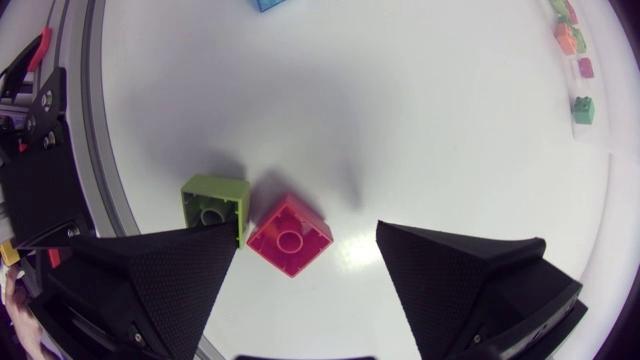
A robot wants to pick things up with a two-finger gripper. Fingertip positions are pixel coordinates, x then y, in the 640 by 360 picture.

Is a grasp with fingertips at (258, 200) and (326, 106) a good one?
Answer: No

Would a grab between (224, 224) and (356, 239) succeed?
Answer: No

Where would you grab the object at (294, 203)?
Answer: [[254, 264], [331, 188]]

